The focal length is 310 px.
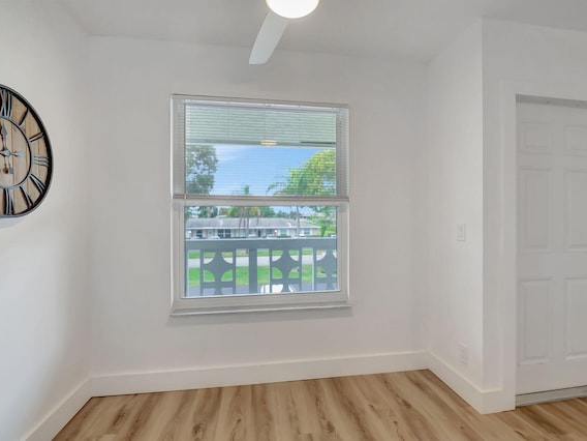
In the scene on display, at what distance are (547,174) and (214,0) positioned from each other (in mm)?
2446

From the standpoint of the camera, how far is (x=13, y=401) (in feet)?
5.05

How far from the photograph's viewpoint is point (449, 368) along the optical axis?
2.22 metres

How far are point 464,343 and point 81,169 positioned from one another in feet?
9.35

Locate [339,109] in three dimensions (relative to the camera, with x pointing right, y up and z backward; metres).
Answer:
(0.37, 0.89, -2.44)

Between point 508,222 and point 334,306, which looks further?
point 334,306

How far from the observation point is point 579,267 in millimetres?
2114

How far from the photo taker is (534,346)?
2.07 metres

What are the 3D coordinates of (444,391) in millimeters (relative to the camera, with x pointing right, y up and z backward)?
(1078, -1214, -2137)

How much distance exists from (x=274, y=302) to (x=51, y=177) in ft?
5.30

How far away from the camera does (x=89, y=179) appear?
2.20 meters

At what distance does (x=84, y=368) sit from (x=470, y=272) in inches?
105

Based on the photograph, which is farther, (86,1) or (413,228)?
(413,228)

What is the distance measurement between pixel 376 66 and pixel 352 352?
7.51 ft

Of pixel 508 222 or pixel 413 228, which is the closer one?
pixel 508 222

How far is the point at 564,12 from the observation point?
71.6 inches

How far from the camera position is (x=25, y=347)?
161 centimetres

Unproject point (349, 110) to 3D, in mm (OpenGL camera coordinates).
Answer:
(452, 875, -2427)

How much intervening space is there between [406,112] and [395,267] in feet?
4.19

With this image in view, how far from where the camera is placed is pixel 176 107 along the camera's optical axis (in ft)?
7.50

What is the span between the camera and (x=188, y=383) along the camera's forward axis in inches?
88.6
